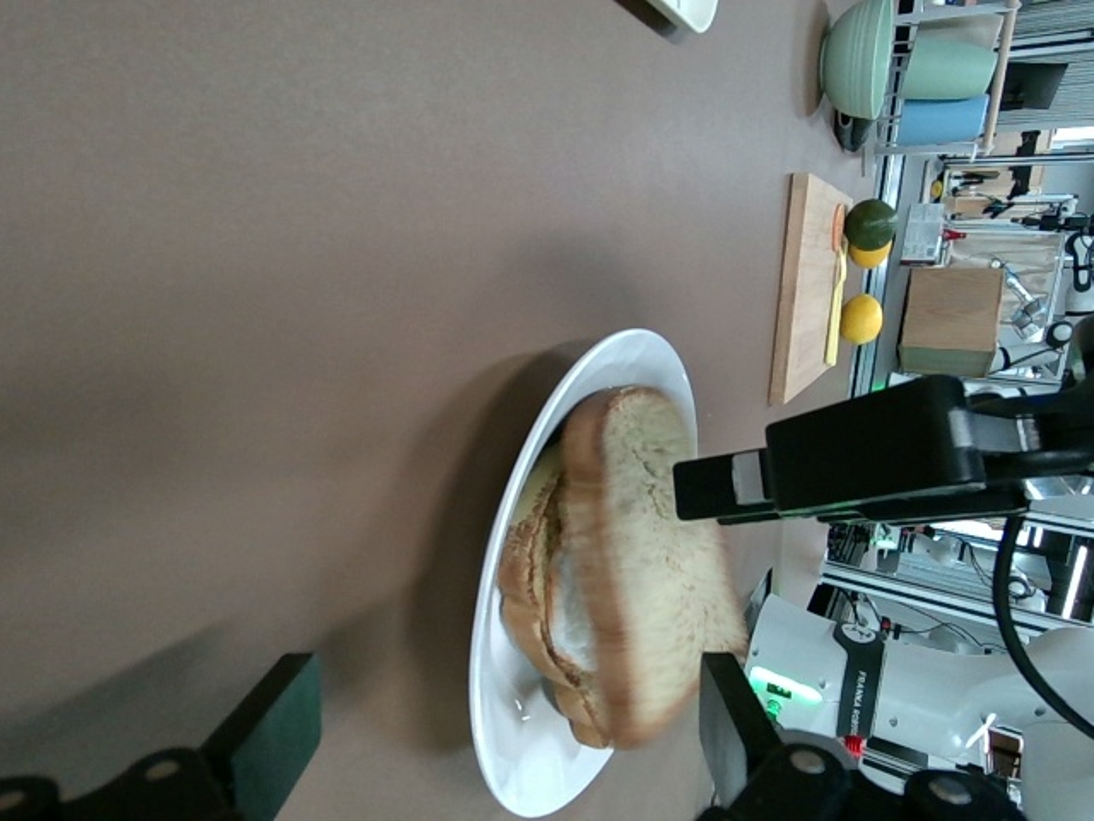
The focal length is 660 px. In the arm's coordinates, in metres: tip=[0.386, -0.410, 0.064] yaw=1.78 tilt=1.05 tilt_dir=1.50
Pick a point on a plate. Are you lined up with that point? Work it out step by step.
Plate: pixel (534, 765)
Going straight down, the gripper lands at: (320, 591)
Gap right in the image ~ 0.073 m
Gap up in the image ~ -0.121 m
Image right, in the arm's axes = (cos(yaw), sin(yaw)) = (cos(1.78), sin(1.78)) = (-0.208, 0.978)
Image up, in the arm's axes = (-sin(yaw), cos(yaw)) = (-0.978, -0.208)
Move = gap right * image right + gap up * image up = 0.073 * (-0.208, 0.978) + (-0.121) * (-0.978, -0.208) = (0.103, 0.097) m
Target = tip + move = (0.386, -0.410) + (0.103, 0.097) = (0.489, -0.313) m
Length of the move = sqrt(0.103**2 + 0.097**2) = 0.141 m
Lined up (within 0.02 m)? 0.141 >= 0.02, so no
